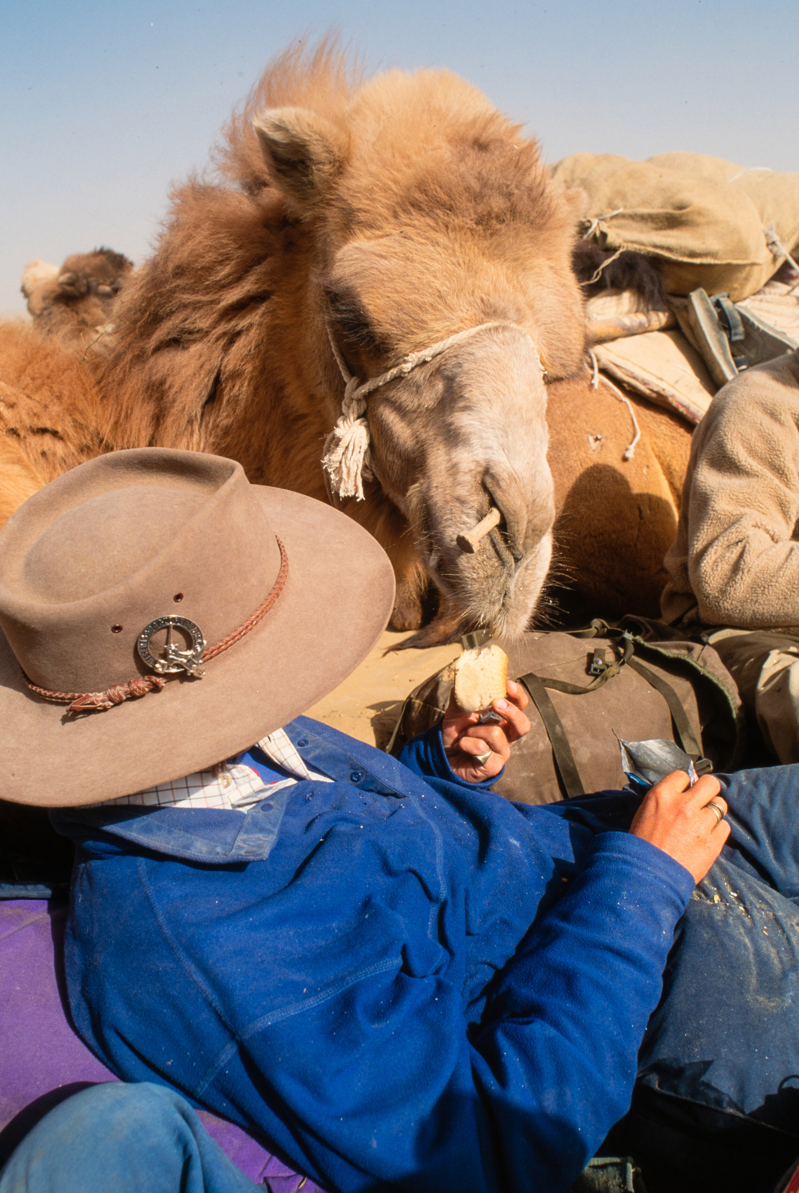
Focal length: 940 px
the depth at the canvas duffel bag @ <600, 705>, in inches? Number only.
47
